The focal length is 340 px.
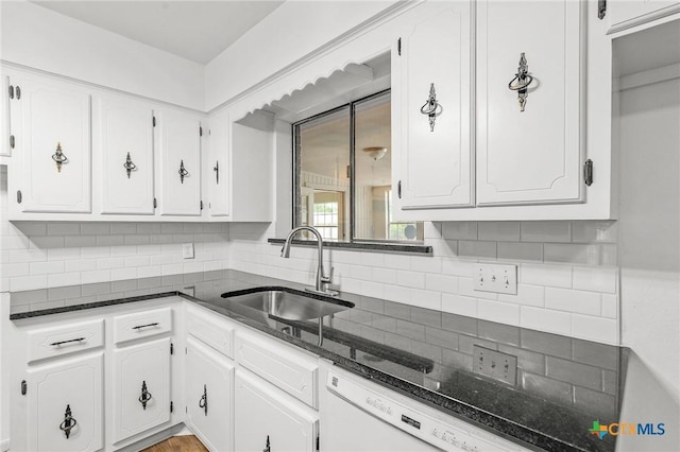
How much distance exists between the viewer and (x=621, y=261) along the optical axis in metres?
1.08

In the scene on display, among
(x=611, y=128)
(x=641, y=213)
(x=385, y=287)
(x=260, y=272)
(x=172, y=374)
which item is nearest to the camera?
(x=611, y=128)

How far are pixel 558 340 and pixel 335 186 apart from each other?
1.54 metres

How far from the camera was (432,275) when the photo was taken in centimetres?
155

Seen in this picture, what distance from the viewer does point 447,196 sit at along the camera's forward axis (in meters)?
1.19

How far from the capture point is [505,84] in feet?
3.43

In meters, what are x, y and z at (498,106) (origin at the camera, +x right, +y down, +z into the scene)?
(0.50, -0.38, 1.06)

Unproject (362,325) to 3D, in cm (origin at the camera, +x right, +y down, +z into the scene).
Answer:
(9, 39, 133)

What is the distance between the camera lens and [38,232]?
6.79ft

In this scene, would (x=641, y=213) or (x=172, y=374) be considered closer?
(x=641, y=213)

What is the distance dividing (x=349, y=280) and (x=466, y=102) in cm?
115

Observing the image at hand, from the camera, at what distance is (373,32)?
1441 millimetres

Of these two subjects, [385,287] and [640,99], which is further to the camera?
[385,287]

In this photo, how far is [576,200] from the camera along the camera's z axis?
0.92 m

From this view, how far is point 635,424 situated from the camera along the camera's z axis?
92 centimetres

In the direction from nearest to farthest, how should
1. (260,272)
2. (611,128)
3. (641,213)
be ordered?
(611,128), (641,213), (260,272)

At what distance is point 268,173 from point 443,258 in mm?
1567

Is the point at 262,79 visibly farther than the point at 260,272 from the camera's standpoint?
No

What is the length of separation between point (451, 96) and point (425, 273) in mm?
786

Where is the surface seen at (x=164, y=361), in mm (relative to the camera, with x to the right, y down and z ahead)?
(-1061, 818, 2027)

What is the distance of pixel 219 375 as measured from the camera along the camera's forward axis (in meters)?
1.73

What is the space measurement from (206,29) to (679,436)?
2.87 m

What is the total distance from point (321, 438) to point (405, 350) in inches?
17.7
